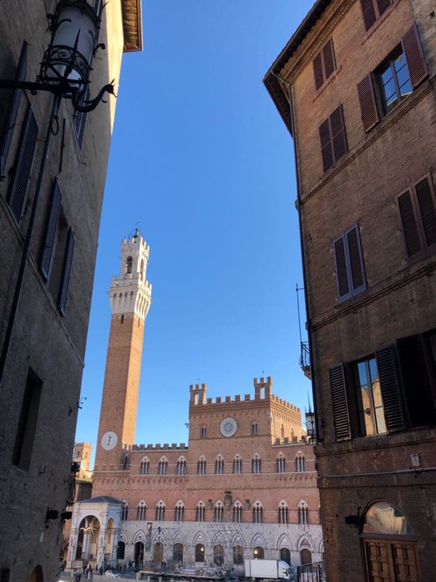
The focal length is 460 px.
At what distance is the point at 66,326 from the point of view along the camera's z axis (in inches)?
393

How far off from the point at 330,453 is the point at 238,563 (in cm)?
4296

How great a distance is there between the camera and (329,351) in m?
10.7

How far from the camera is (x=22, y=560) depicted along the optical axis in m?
7.54

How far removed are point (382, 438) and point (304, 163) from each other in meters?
8.20

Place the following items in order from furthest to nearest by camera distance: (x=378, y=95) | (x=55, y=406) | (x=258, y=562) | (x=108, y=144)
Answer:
(x=258, y=562)
(x=108, y=144)
(x=378, y=95)
(x=55, y=406)

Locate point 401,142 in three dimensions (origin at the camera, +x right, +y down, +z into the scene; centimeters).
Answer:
(390, -315, 976)

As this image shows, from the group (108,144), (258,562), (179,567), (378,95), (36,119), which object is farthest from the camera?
(179,567)

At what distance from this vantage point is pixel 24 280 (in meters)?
7.04

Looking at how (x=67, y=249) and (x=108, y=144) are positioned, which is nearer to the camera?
(x=67, y=249)

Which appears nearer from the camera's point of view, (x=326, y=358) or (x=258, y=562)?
(x=326, y=358)

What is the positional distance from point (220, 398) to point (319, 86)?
46.4 metres

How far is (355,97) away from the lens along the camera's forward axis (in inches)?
461

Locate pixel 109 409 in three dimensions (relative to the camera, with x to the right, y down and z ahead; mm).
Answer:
(-13992, 15304, 59562)

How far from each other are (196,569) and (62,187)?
4566 cm

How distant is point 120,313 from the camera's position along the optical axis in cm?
6625

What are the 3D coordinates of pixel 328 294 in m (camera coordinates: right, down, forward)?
(2.68, 0.08, 11.21)

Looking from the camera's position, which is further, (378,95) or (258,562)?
(258,562)

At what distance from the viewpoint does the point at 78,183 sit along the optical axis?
10.6 metres

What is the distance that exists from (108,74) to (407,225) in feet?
31.8

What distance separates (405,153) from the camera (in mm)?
9586

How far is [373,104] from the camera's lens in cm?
1091

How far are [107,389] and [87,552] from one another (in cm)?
1930
